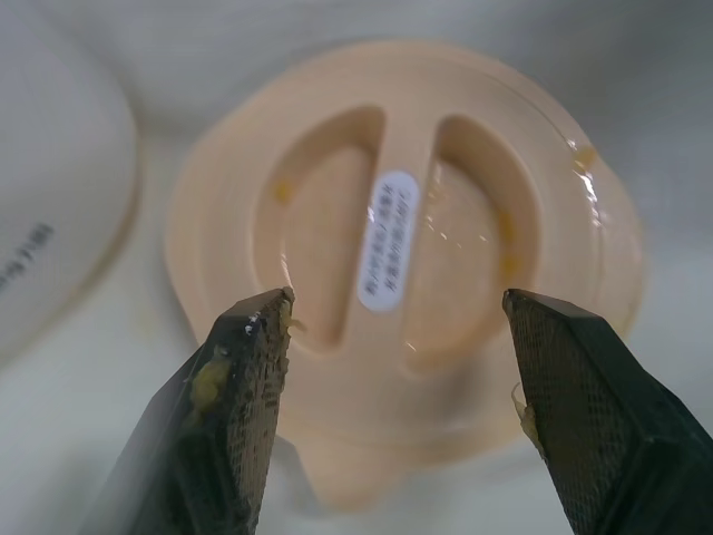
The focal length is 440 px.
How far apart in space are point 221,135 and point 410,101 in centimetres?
6.4

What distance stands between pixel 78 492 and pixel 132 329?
0.056 m

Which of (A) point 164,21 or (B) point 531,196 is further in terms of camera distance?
(A) point 164,21

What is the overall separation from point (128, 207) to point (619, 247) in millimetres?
167

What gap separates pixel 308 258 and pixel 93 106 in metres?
0.095

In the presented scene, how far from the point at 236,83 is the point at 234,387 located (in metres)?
0.136

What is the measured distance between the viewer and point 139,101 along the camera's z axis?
0.171 meters

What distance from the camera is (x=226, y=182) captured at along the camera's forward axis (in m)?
0.142

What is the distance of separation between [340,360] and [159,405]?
0.062 metres

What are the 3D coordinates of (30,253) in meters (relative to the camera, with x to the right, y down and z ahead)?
(-0.109, -0.005, 0.145)

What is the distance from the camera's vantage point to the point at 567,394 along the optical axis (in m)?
0.074

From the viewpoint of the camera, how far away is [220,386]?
64 mm

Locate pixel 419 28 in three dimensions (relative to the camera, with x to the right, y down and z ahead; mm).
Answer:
(22, -87, 158)

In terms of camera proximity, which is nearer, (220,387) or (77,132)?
(220,387)

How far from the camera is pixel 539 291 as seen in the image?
0.401 feet

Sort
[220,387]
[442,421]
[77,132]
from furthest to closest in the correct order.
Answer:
1. [77,132]
2. [442,421]
3. [220,387]

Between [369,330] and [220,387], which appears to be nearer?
[220,387]

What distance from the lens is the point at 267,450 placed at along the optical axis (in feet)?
0.268

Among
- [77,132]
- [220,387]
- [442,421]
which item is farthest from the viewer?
[77,132]

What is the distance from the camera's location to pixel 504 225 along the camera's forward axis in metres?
0.134

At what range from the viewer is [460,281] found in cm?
13.1

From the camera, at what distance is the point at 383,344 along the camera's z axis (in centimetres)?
11.9

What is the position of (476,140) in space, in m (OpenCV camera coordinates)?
(0.037, -0.040, 0.136)
